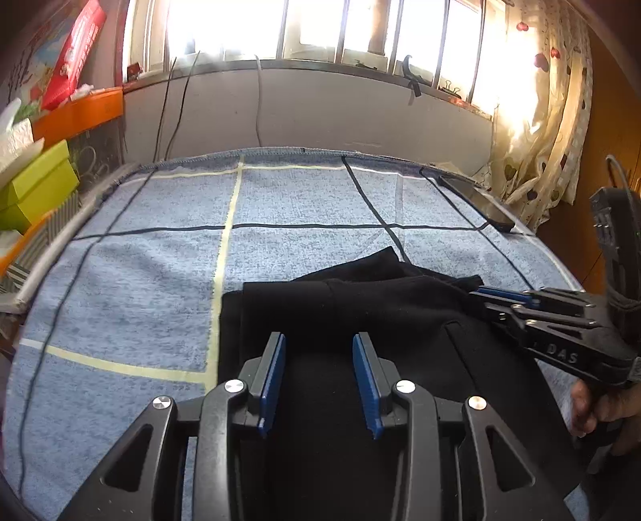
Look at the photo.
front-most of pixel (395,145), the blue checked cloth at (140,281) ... the blue checked cloth at (140,281)
